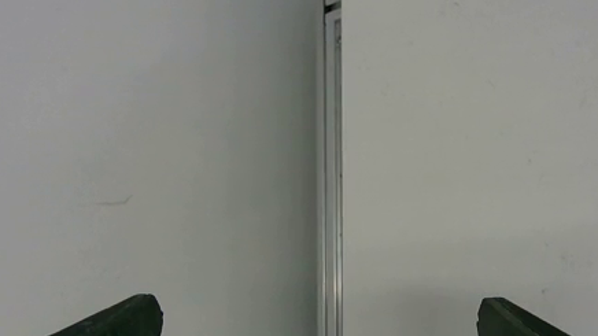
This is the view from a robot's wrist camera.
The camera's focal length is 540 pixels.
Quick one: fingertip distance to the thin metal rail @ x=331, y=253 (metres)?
0.353m
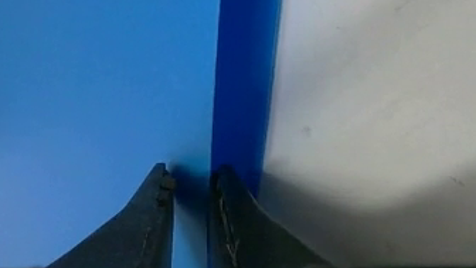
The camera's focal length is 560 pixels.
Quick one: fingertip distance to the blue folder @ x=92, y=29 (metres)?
0.055m
